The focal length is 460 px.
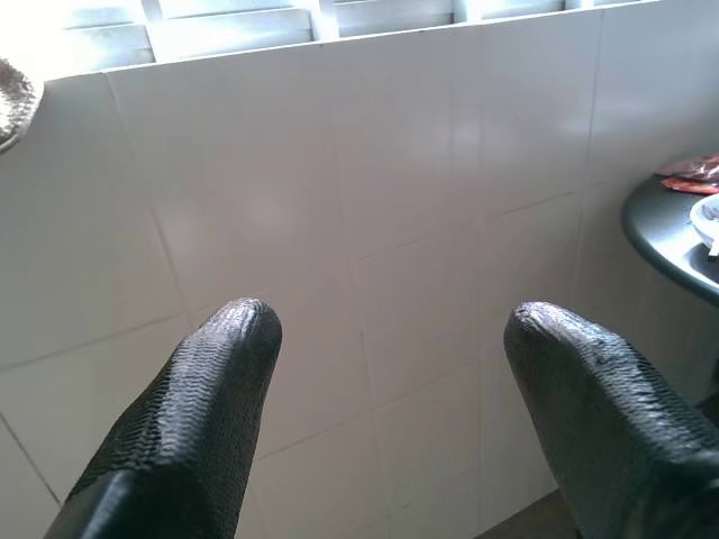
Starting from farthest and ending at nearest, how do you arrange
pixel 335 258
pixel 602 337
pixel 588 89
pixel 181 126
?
pixel 588 89
pixel 335 258
pixel 181 126
pixel 602 337

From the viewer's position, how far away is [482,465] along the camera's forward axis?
81.6cm

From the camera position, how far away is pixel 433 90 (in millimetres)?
496

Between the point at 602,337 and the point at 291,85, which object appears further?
the point at 291,85

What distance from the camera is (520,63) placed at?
533mm

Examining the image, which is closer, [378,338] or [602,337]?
[602,337]

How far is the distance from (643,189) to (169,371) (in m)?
0.749

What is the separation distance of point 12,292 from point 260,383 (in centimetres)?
41.7

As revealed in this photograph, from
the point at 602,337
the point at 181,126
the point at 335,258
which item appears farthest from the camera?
the point at 335,258

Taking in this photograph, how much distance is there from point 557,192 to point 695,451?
638mm

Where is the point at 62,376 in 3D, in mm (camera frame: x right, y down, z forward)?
(-291, 105, 438)

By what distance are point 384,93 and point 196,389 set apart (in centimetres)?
45.6

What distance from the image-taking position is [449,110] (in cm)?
51.4

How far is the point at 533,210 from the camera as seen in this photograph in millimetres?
628

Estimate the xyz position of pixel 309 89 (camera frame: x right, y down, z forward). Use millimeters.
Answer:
(-52, -173, 439)

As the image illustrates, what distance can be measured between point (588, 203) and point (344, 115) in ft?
1.359

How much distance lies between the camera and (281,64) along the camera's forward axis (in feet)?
1.381

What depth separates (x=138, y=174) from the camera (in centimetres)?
40.1

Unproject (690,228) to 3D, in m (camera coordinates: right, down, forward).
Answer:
(0.376, -0.046, 0.520)

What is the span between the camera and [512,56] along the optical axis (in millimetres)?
526

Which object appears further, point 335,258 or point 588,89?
point 588,89

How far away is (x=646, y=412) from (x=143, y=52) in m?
0.510

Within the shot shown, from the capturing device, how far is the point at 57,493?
0.483 metres
